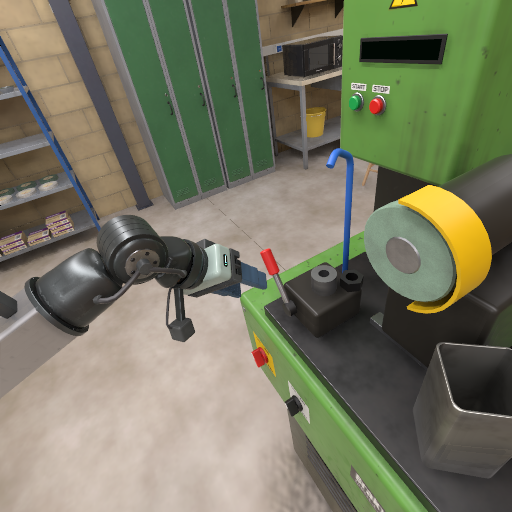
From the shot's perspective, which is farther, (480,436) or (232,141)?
(232,141)

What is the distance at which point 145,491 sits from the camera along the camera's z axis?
1222 mm

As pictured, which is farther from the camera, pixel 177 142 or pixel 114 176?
pixel 114 176

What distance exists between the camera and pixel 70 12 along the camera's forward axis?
2.245m

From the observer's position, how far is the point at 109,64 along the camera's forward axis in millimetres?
2615

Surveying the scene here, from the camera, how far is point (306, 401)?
0.584 meters

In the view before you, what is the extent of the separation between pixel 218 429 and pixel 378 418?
3.698 feet

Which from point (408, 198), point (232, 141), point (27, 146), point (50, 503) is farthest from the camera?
point (232, 141)

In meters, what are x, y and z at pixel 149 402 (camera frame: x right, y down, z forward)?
(-0.531, 0.730, 1.515)

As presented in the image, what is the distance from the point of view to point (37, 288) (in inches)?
12.45

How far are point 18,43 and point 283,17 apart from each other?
2395mm

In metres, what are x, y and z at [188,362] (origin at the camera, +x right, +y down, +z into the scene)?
(-0.369, 0.583, 1.663)

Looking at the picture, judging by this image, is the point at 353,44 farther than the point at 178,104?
No

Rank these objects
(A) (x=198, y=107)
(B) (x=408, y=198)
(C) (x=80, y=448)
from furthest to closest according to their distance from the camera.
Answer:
(A) (x=198, y=107) → (C) (x=80, y=448) → (B) (x=408, y=198)

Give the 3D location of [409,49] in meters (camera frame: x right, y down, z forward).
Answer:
(0.221, -0.297, 0.437)

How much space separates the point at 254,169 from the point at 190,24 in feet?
4.481

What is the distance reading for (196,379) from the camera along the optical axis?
157.6cm

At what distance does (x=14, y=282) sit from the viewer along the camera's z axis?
2503 mm

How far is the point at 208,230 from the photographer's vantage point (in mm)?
2692

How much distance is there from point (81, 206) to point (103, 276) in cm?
319.7

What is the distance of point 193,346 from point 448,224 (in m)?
1.647

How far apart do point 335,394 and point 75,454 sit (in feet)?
4.784

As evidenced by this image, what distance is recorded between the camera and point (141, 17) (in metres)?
2.217
